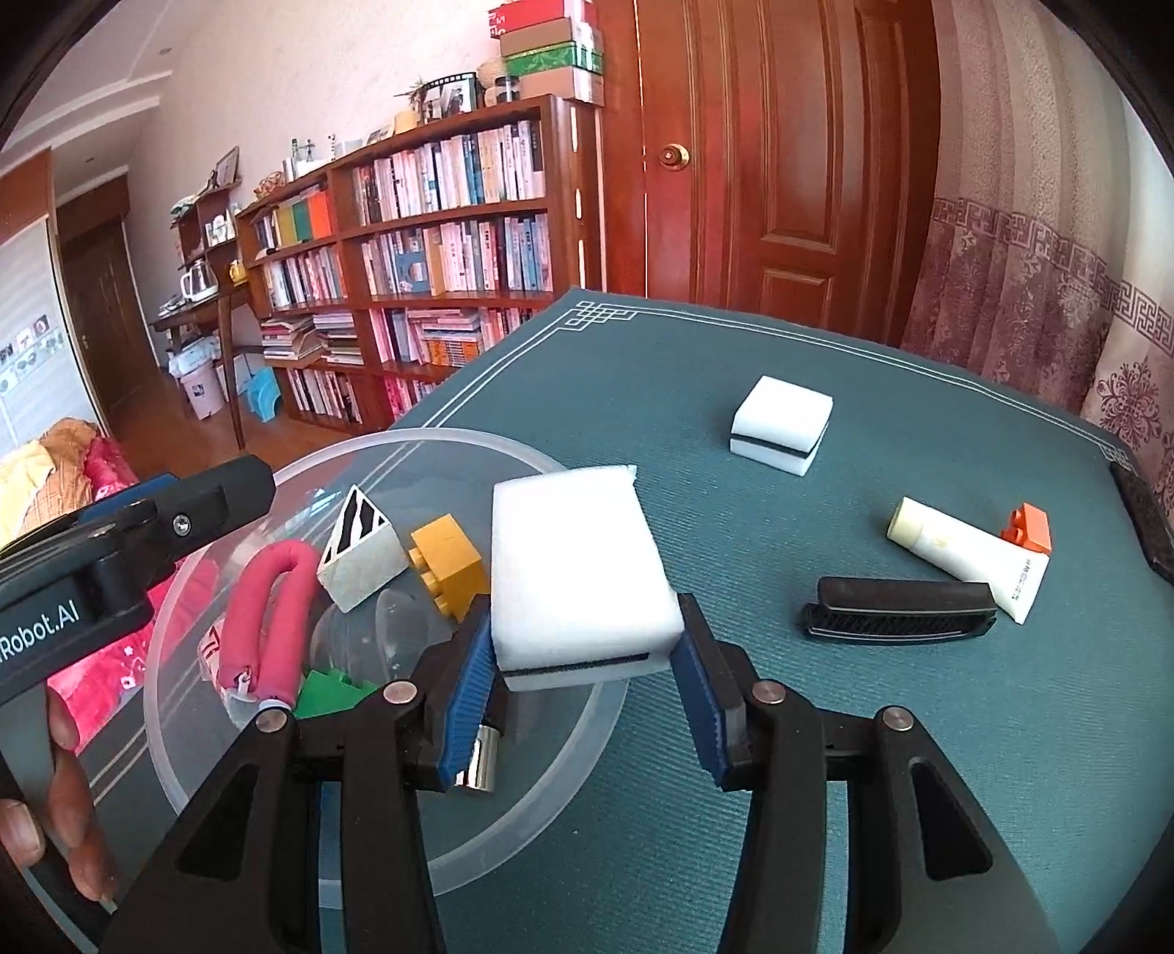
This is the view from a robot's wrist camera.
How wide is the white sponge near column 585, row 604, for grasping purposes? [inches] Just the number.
1.7

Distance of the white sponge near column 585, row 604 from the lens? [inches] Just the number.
4.1

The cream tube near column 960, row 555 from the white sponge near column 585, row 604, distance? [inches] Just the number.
7.5

